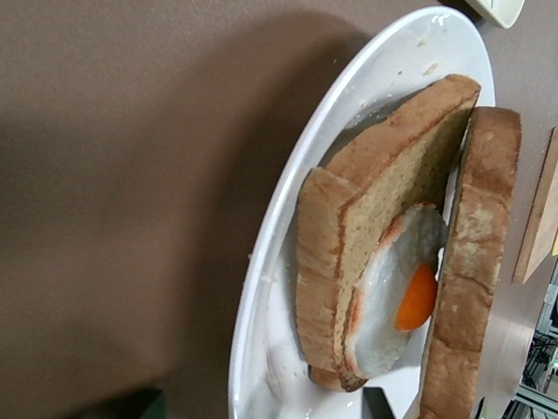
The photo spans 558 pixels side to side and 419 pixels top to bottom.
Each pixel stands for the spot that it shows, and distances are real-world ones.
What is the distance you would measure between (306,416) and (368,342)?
1.92 inches

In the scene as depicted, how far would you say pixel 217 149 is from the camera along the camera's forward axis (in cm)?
14.1

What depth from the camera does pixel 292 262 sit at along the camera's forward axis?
16.3 centimetres

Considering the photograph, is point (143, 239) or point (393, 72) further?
point (393, 72)

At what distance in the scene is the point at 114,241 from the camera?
0.120 meters

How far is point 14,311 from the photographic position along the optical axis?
0.103 meters

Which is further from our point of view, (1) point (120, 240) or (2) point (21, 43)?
(1) point (120, 240)

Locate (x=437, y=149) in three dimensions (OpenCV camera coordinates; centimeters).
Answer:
(6.3, -2.4, 17.8)

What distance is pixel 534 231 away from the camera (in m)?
0.655

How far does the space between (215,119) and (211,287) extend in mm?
56

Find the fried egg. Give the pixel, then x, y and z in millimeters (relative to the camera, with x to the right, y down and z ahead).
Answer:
[401,300], at (53, 39, 188)

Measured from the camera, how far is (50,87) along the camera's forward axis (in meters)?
0.099

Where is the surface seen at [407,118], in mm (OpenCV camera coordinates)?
(47, -33, 165)

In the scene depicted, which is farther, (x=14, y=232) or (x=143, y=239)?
(x=143, y=239)

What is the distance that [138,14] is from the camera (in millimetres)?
112

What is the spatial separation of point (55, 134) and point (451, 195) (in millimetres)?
173

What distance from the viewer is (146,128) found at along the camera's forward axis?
0.121m

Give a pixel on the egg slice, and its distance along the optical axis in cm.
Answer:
(378, 266), 16.7 cm

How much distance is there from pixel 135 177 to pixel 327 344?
0.091 metres
